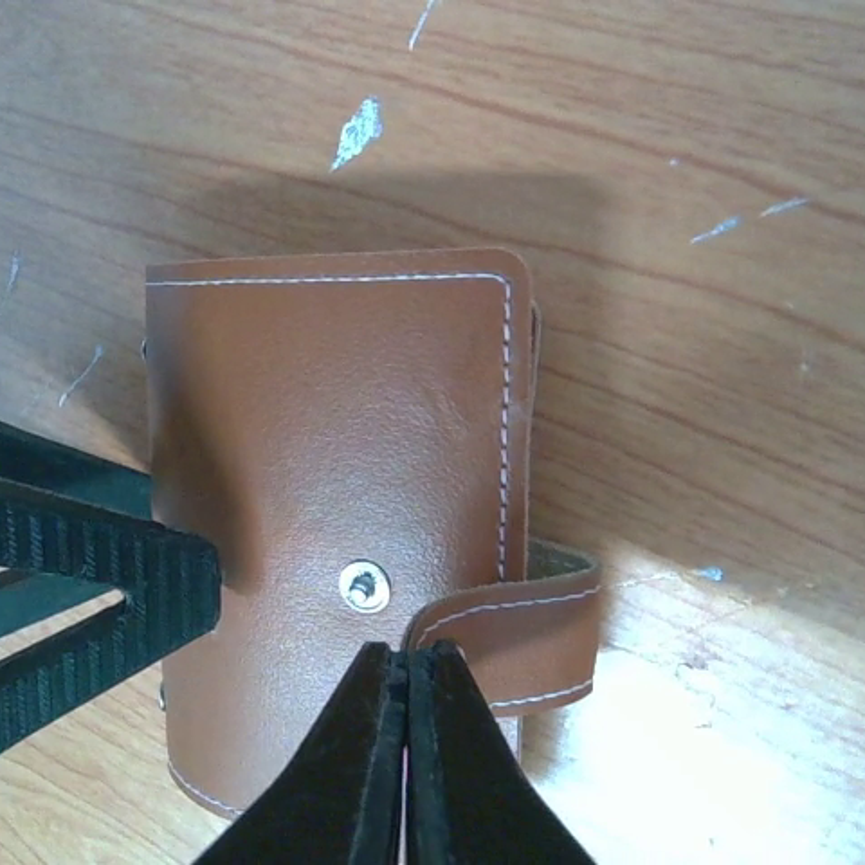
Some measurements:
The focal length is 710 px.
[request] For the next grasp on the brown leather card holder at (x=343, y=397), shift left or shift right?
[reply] left
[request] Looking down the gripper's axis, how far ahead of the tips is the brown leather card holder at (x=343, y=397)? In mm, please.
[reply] 28 millimeters
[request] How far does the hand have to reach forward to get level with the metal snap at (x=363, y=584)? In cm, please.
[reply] 1.7 centimeters
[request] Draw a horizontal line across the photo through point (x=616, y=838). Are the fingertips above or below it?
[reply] above
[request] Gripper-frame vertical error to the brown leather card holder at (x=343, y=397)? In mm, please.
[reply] 28 millimeters up
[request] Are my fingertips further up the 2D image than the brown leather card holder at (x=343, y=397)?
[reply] no
